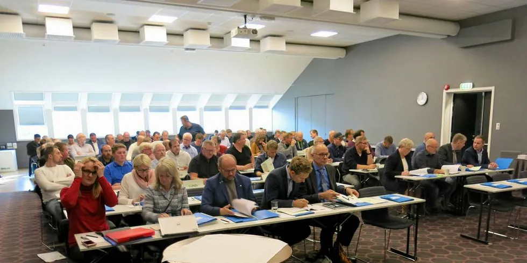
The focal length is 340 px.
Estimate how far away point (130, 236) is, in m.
2.508
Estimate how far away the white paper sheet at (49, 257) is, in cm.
413.7
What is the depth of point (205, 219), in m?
2.938
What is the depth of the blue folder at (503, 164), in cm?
655.5
